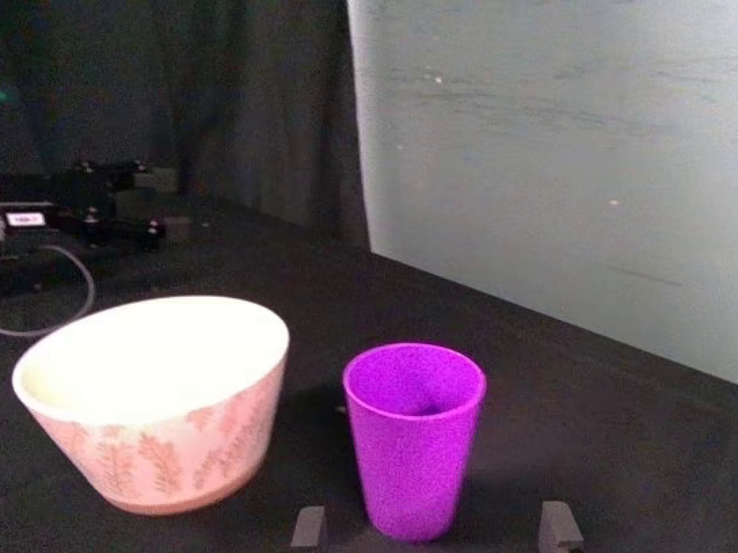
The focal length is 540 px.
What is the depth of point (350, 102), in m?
0.876
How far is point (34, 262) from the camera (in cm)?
60.6
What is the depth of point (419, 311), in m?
0.501
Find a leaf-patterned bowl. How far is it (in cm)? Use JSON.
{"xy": [155, 392], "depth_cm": 33.4}
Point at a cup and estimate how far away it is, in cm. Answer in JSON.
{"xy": [414, 393], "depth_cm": 28.1}
